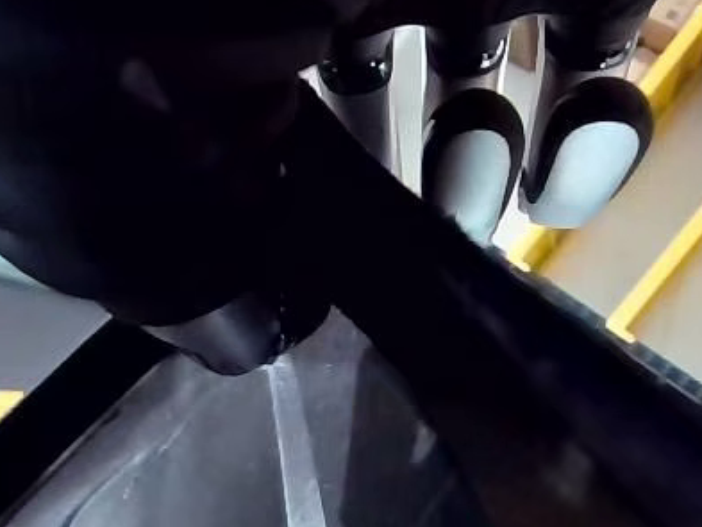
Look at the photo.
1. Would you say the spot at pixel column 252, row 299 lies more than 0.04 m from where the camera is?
yes
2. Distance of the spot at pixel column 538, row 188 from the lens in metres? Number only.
0.117
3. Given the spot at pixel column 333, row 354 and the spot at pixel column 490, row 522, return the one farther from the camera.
spot at pixel column 333, row 354
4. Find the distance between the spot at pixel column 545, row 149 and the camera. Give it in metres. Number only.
0.111
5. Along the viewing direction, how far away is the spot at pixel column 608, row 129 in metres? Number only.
0.105
